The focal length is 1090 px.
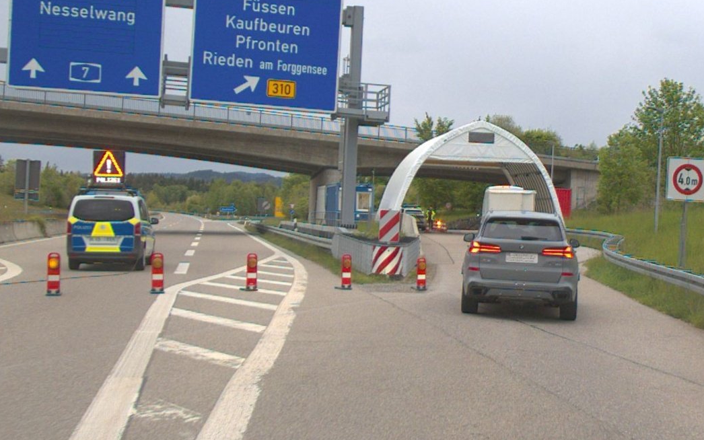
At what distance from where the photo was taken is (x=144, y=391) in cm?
955

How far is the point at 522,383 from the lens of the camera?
33.4 feet

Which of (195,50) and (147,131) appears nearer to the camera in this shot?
(195,50)

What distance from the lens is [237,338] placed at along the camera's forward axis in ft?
44.9

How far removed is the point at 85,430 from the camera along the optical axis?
7.84m

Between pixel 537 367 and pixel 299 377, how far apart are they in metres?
2.73

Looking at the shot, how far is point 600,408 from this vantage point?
29.7 feet

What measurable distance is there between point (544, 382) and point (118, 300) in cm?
1052

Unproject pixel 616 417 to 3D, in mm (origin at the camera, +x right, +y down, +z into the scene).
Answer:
(2113, 1512, 8570)

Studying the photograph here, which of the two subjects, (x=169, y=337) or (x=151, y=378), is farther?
(x=169, y=337)

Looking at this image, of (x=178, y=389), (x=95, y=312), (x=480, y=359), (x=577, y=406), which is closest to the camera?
(x=577, y=406)

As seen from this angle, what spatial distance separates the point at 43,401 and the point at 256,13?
3268 cm

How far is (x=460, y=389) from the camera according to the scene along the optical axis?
9.78 metres

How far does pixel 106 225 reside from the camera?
28.0 m

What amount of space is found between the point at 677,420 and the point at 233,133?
70.8 meters

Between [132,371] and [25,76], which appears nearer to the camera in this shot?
[132,371]

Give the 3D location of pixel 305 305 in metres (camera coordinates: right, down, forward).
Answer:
(-0.79, 1.41, 19.00)

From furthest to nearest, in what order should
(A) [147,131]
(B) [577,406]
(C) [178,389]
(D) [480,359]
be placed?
1. (A) [147,131]
2. (D) [480,359]
3. (C) [178,389]
4. (B) [577,406]

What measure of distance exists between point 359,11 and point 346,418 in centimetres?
3514

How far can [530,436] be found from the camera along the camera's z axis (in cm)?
762

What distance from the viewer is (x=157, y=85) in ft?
131

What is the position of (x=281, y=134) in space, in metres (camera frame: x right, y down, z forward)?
(-5.08, -5.89, 79.80)

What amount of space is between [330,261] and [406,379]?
77.9 feet
